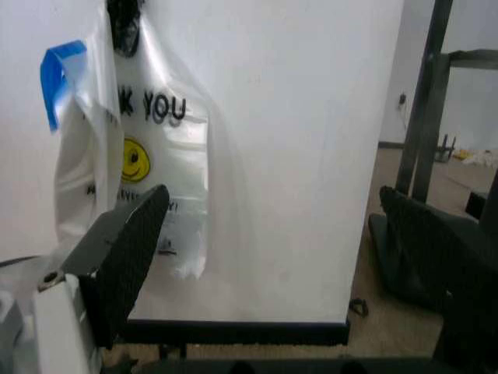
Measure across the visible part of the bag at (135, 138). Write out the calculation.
Real size: about 23.2 cm
Edges: (61, 138), (206, 138)
Apparent size = 206 - 61 = 145 px
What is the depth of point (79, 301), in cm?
6.8
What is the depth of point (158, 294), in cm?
59.3
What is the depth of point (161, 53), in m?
0.455
